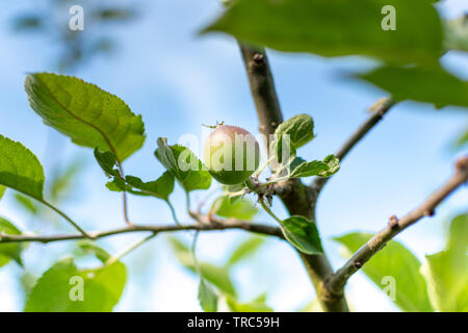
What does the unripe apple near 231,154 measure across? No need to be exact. Something like 1in.
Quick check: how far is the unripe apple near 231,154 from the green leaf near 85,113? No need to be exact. Somewhere around 3in.
